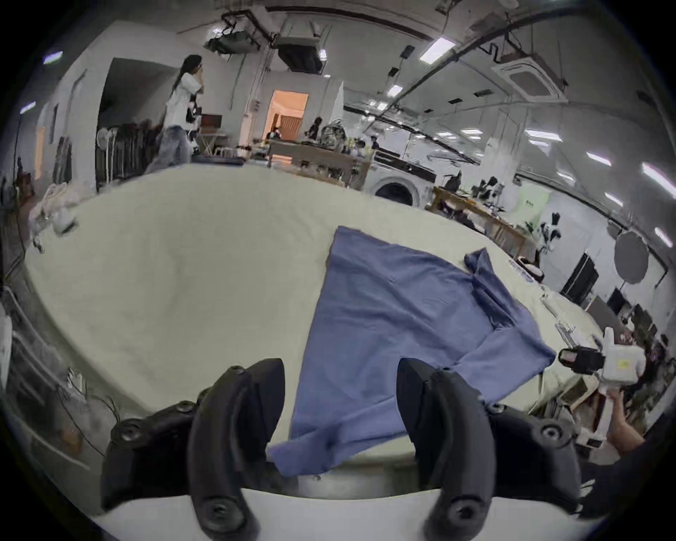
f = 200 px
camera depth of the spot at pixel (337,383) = 0.2 m
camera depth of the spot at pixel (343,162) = 1.5 m
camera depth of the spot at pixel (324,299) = 0.3 m
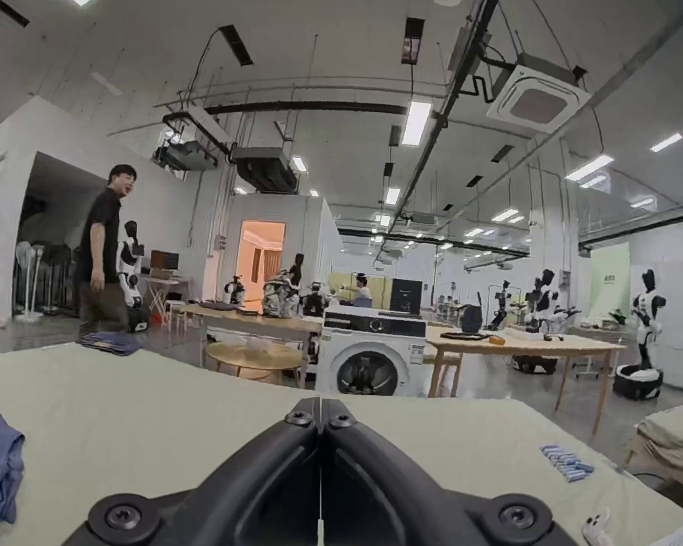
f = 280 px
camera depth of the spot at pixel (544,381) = 3.2 m
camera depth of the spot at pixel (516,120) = 2.9 m
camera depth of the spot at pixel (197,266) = 5.9 m
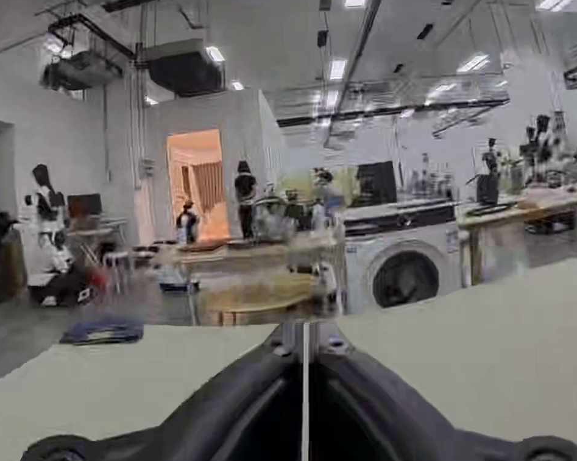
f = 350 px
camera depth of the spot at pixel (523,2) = 5.1 m
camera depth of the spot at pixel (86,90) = 5.7 m
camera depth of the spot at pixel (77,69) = 4.7 m
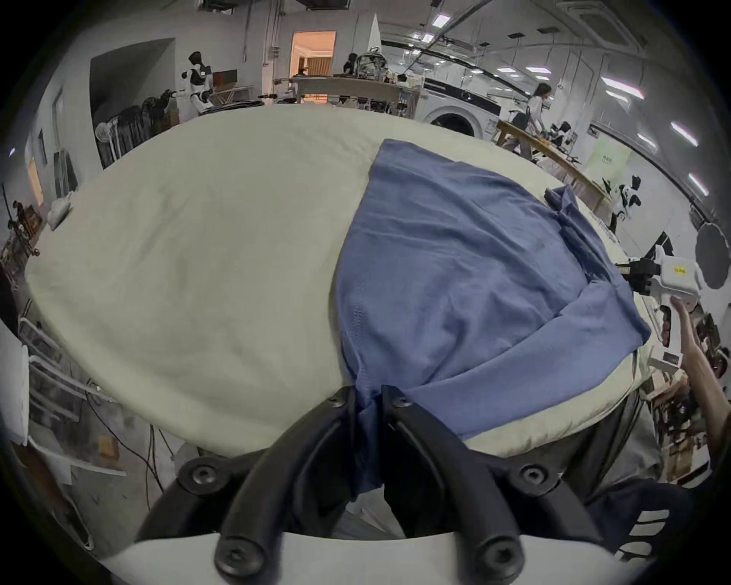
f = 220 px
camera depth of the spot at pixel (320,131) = 0.4 m
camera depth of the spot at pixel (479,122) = 1.1 m
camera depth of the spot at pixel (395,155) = 0.3 m
